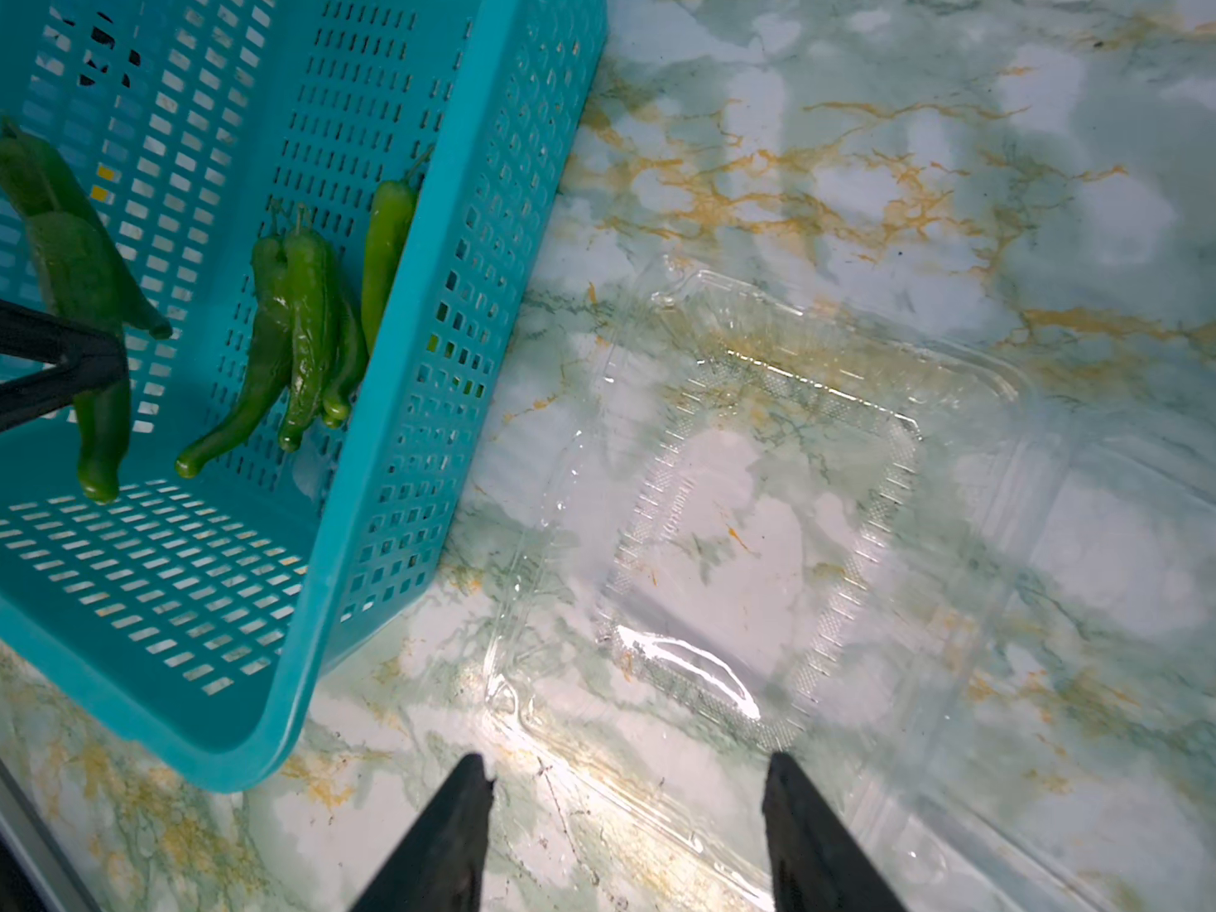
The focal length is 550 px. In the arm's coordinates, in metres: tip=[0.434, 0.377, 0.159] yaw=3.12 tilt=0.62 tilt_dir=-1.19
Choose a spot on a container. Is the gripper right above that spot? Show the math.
Container: at (797, 494)
Spot straight below the gripper: (702, 637)
Gap right in the picture ≈ 0.039 m
Gap up in the picture ≈ 0.056 m
Picture right, in the arm's axes = (cos(yaw), sin(yaw)) = (cos(3.12), sin(3.12)) = (-1.000, 0.022)
Picture up, in the arm's axes = (-sin(yaw), cos(yaw)) = (-0.022, -1.000)
Move = gap right × picture right + gap up × picture up = 0.039 × (-1.000, 0.022) + 0.056 × (-0.022, -1.000) = (-0.040, -0.055) m
New position = tip + move = (0.434, 0.377) + (-0.040, -0.055) = (0.394, 0.322) m
Length of the move = √((-0.040)² + (-0.055)²) = 0.068 m
Lined up (within 0.02 m)? 0.068 ≥ 0.02, so no
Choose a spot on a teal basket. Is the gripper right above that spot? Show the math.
Teal basket: at (218, 98)
Spot straight below the gripper: (702, 637)
Gap right in the picture ≈ -0.268 m
Gap up in the picture ≈ 0.265 m
Picture right, in the arm's axes = (cos(yaw), sin(yaw)) = (cos(3.12), sin(3.12)) = (-1.000, 0.022)
Picture up, in the arm's axes = (-sin(yaw), cos(yaw)) = (-0.022, -1.000)
Move = gap right × picture right + gap up × picture up = -0.268 × (-1.000, 0.022) + 0.265 × (-0.022, -1.000) = (0.262, -0.271) m
New position = tip + move = (0.434, 0.377) + (0.262, -0.271) = (0.696, 0.106) m
Length of the move = √(0.262² + (-0.271)²) = 0.377 m
Lined up (within 0.02 m)? 0.377 ≥ 0.02, so no
